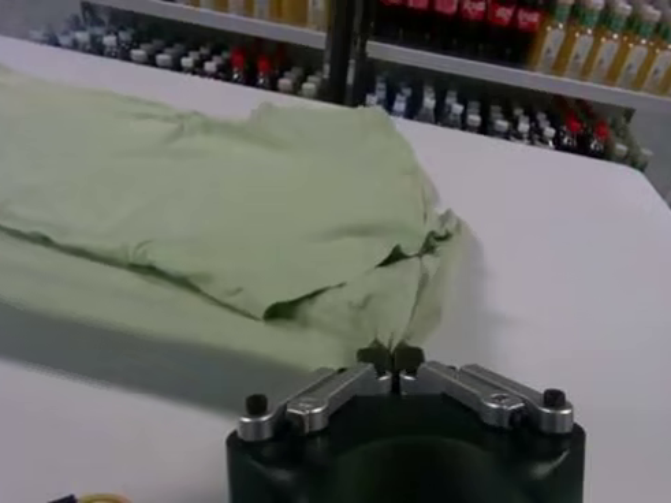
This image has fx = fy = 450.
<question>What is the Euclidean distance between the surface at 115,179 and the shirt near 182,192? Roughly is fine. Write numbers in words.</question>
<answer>Fifty-four millimetres</answer>
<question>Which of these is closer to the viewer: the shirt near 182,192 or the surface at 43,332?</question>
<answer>The surface at 43,332</answer>
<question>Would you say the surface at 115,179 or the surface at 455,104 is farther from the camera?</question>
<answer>The surface at 455,104</answer>
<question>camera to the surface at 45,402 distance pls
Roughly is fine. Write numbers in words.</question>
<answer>Two hundred twenty-three millimetres</answer>
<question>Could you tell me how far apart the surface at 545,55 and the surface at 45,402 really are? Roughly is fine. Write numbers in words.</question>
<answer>One thousand two hundred eighty-six millimetres</answer>
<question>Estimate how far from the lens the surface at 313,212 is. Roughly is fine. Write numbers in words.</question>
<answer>Three hundred fifty millimetres</answer>
